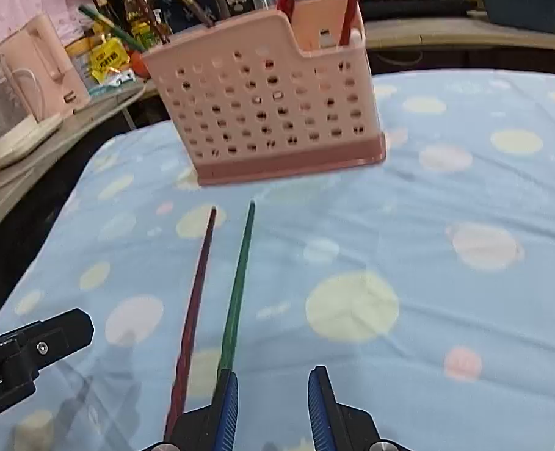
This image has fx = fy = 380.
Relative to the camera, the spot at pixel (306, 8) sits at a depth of 11.7 inches.
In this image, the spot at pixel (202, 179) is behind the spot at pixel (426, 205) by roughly 4.8 inches.
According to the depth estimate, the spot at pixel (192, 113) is 12.9 inches from the camera.
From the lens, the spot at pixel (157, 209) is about 14.5 inches away.
